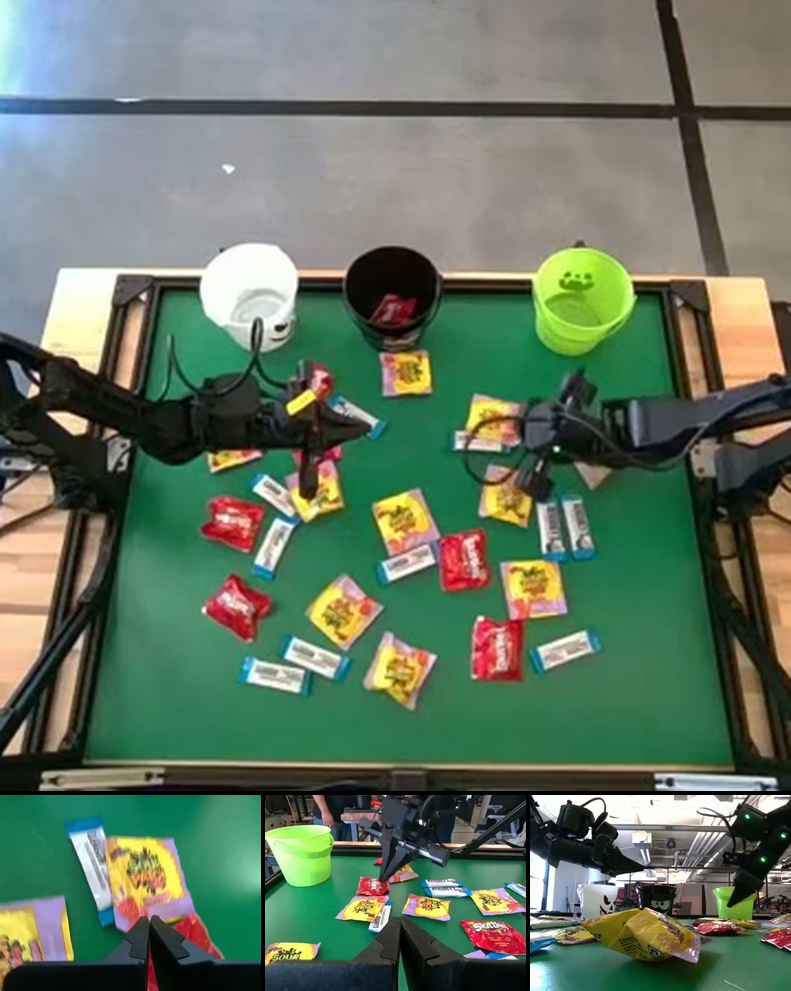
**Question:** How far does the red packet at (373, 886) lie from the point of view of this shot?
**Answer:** From the viewpoint of this photo, the red packet at (373, 886) is 15.9in away.

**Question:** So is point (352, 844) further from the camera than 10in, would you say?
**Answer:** Yes.

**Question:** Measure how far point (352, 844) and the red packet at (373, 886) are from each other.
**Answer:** Between point (352, 844) and the red packet at (373, 886), the distance is 11.8in.

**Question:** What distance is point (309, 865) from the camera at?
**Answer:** The z-distance from the camera to point (309, 865) is 14.8in.

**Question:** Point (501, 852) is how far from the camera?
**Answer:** From the look of it, point (501, 852) is 23.7in from the camera.

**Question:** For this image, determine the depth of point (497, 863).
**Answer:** In camera coordinates, point (497, 863) has a depth of 21.4in.

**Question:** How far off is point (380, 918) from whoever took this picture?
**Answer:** Seen from the camera, point (380, 918) lies at a depth of 11.9in.

